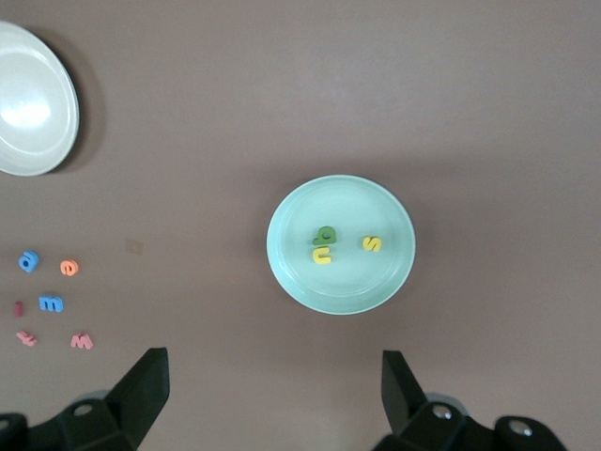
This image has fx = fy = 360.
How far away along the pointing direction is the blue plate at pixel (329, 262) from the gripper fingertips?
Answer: 34.9 centimetres.
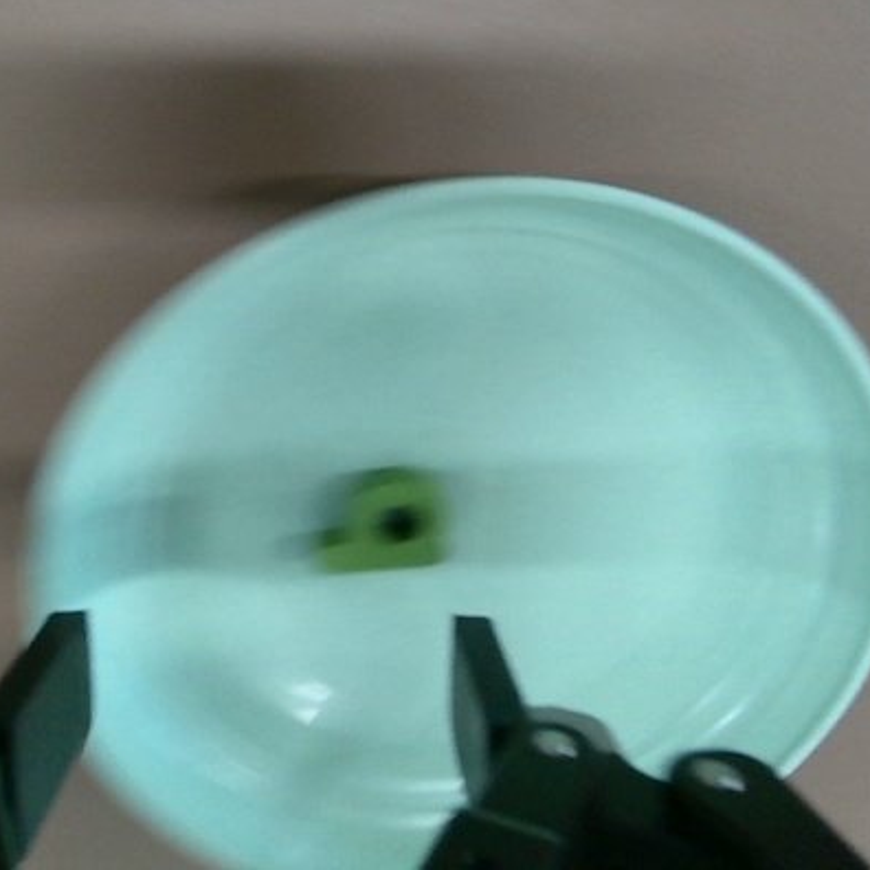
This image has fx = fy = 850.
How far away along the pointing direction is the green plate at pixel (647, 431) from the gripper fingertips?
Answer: 4.5 centimetres.
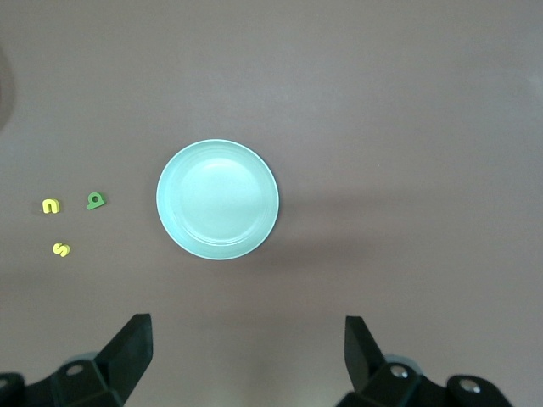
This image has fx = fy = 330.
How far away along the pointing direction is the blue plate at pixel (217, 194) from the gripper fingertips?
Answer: 39.5 centimetres.
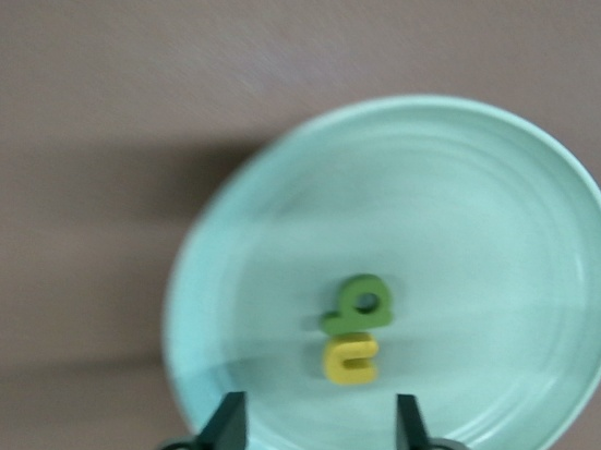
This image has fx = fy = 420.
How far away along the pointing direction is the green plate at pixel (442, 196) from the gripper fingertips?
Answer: 3.2 centimetres.
